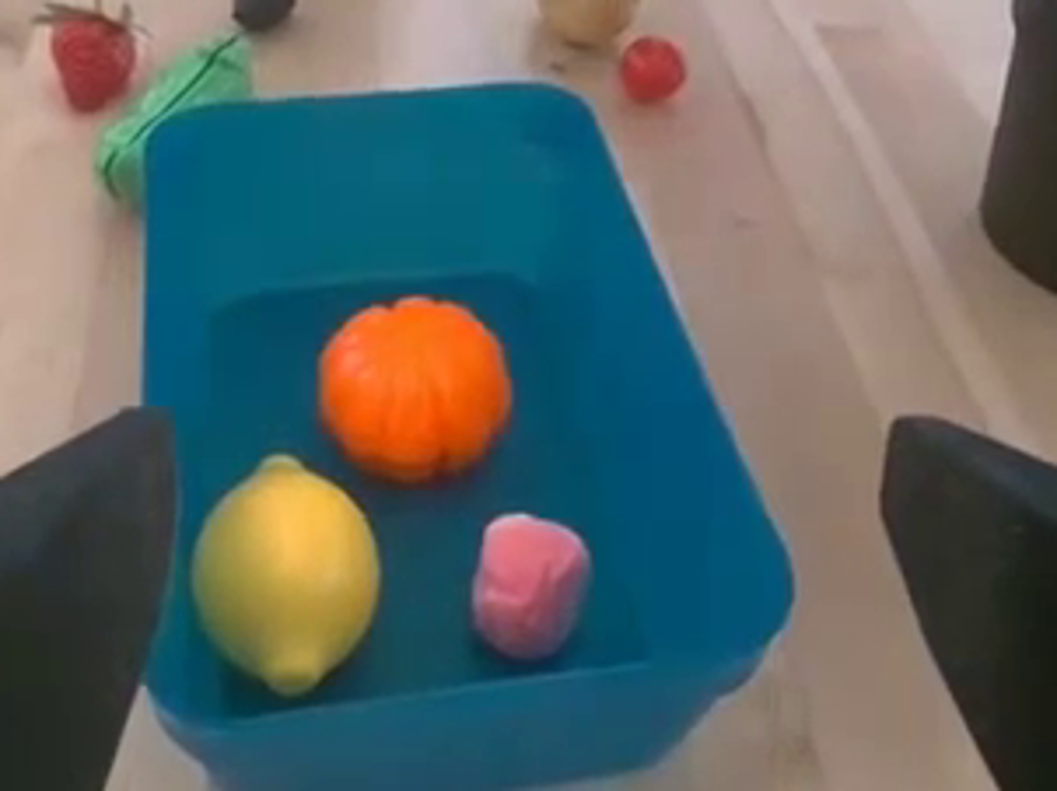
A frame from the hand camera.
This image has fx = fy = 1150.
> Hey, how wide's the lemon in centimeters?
4.5
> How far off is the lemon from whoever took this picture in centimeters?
25.2
